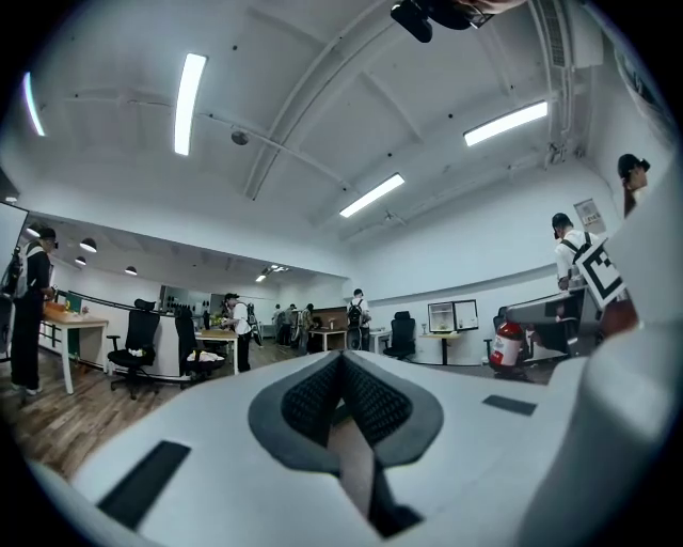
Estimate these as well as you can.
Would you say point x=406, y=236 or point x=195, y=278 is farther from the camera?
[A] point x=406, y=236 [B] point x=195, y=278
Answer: B
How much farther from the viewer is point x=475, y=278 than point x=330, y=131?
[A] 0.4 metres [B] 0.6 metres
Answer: A
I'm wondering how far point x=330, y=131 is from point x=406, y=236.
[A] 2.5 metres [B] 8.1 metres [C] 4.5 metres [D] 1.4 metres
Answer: A
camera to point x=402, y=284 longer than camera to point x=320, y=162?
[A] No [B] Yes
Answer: B
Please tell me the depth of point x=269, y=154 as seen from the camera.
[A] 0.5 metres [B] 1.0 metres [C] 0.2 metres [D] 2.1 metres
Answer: D
